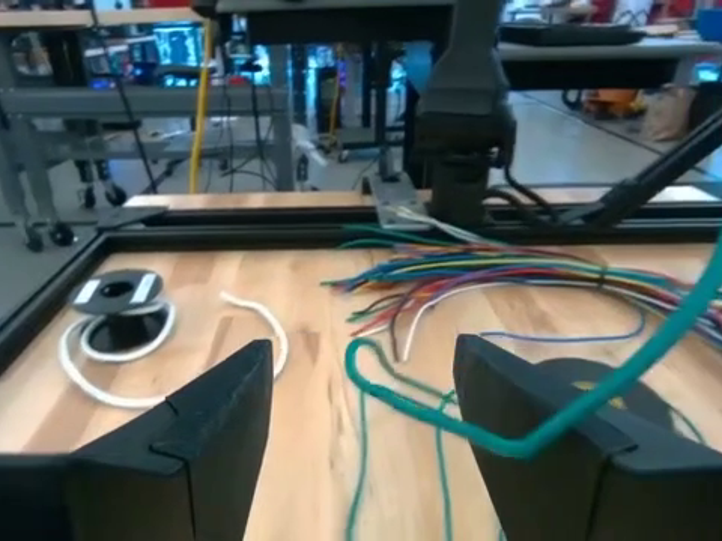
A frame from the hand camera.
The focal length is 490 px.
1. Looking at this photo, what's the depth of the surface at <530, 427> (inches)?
3.0
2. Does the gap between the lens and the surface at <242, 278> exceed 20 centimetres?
Yes
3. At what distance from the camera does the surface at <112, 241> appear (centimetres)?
47.9
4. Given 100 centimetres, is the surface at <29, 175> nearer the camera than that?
No
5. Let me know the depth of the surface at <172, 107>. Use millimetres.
1872
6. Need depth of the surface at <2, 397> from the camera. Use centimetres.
29.5
